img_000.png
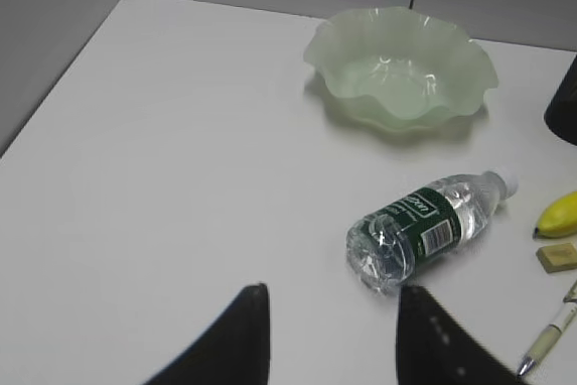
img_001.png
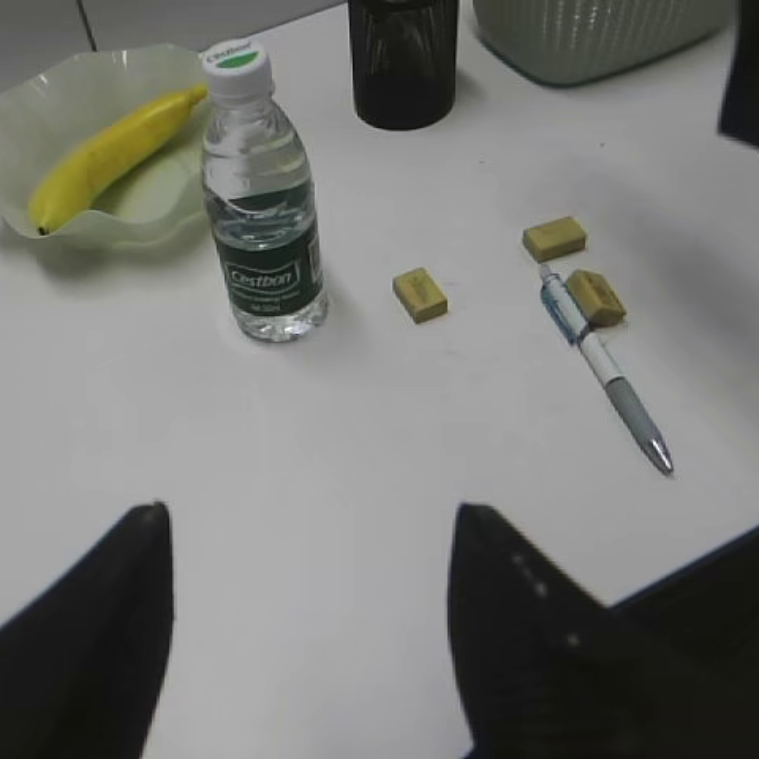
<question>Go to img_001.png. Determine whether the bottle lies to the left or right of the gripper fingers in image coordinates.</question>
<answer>Left</answer>
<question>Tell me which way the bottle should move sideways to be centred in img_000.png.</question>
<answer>Left</answer>
